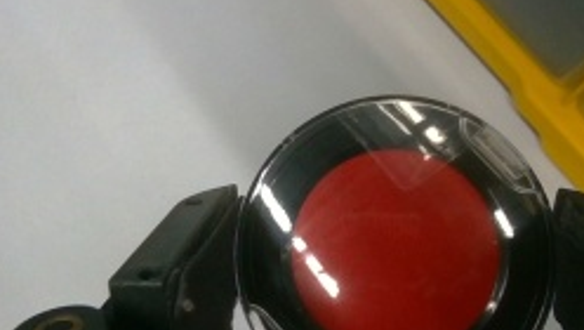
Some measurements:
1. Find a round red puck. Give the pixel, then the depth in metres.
(394, 255), 0.083 meters
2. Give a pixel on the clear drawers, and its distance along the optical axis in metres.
The camera can't see the clear drawers from here.
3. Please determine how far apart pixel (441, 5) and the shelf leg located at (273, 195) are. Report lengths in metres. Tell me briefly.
I can't spot any shelf leg.
